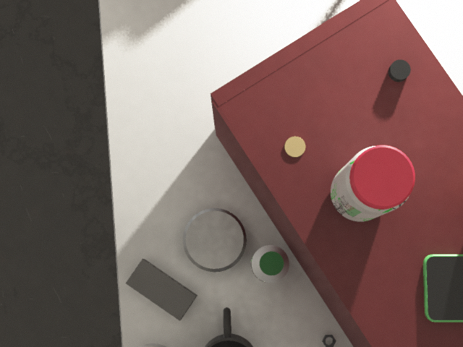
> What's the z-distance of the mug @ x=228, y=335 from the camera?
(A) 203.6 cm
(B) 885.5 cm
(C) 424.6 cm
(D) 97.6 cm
D
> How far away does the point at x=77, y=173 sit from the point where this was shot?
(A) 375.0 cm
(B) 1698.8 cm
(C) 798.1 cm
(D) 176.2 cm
D
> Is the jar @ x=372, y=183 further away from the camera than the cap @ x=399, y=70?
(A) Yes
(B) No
B
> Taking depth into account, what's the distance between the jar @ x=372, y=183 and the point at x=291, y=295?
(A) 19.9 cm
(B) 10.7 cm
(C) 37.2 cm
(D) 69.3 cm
C
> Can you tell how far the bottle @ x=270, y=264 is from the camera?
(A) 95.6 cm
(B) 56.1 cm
A
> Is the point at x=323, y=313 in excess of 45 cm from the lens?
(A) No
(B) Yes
B
